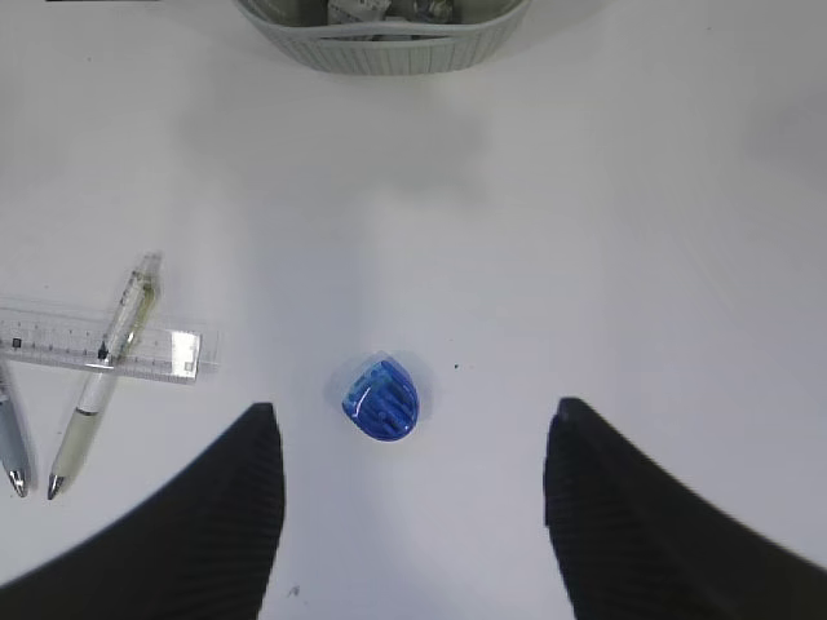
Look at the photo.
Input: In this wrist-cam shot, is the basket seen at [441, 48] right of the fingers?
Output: Yes
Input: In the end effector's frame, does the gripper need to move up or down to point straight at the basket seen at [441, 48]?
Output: up
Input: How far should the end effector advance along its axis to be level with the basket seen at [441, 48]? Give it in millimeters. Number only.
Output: 215
